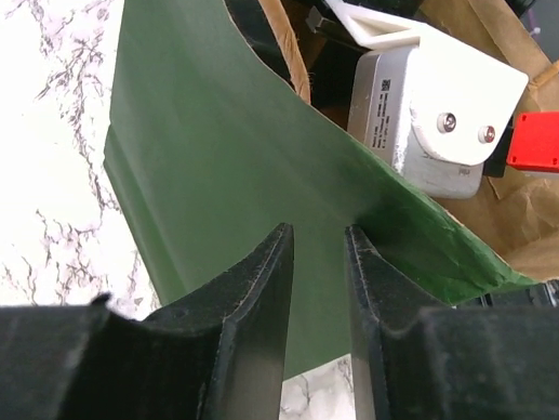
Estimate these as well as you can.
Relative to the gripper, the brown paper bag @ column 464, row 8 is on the right.
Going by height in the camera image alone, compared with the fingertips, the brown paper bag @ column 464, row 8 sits higher.
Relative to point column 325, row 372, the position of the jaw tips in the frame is higher.
